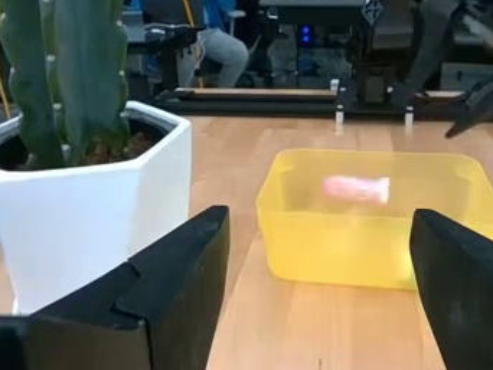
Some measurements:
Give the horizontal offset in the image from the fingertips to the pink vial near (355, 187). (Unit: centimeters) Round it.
6cm right
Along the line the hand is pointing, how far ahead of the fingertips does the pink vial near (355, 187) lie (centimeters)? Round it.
33cm
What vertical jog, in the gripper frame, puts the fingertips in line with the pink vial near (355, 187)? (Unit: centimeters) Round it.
14cm down
